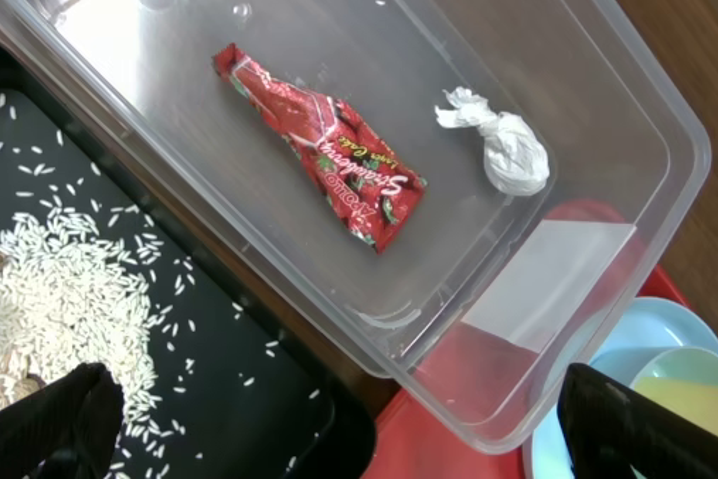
The distance separating the black tray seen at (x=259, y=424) from the fingertips is 18 cm.
Out of the small red shiny snack wrapper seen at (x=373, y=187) and the white tissue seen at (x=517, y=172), the TCP is closer to the small red shiny snack wrapper.
